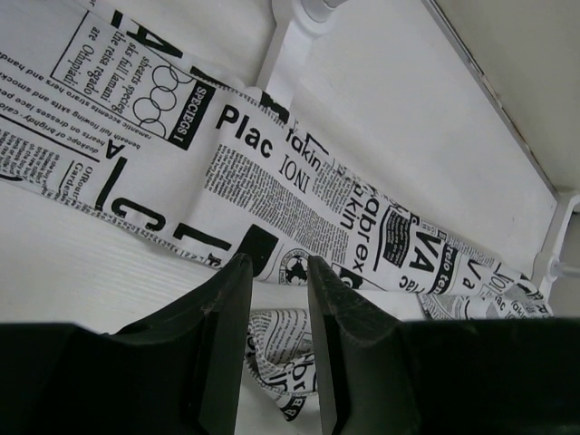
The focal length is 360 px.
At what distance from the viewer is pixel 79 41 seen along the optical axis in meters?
0.232

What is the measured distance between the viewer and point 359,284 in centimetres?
39.6

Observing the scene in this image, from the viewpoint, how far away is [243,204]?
0.289 m

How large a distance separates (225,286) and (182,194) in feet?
0.612

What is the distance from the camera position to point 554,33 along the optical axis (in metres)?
0.441

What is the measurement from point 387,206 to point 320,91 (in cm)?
15.6

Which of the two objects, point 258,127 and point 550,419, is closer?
point 550,419

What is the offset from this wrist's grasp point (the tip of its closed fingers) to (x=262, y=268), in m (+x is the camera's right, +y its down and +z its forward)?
(-0.021, 0.024, 0.163)

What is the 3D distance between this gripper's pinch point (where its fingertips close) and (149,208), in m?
0.155

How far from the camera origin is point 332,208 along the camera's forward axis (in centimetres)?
37.6

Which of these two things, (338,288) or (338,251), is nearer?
(338,288)

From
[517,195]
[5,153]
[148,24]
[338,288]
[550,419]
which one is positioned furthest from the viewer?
[517,195]

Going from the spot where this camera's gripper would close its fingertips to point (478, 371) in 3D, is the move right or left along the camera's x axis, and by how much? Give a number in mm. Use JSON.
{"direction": "right", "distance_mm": 22}

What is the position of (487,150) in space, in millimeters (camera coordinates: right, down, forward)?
(310, -114, 560)

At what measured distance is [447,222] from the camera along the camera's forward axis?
0.510m

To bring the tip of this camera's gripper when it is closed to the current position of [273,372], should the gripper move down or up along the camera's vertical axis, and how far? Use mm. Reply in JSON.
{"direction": "down", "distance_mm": 119}

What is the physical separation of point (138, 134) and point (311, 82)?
17.5 centimetres

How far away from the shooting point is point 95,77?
0.786 ft

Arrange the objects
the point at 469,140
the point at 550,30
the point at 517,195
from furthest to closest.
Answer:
the point at 517,195
the point at 469,140
the point at 550,30

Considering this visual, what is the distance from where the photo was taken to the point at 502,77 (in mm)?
538

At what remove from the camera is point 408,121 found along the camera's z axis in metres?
0.441

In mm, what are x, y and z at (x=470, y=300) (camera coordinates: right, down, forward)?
(285, 125, 564)

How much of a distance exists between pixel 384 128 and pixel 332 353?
38.3cm

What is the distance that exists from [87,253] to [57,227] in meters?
0.025

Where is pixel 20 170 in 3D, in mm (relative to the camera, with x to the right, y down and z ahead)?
(-171, -33, 221)

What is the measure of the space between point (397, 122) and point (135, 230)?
0.321 meters

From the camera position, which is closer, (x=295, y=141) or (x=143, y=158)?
(x=143, y=158)
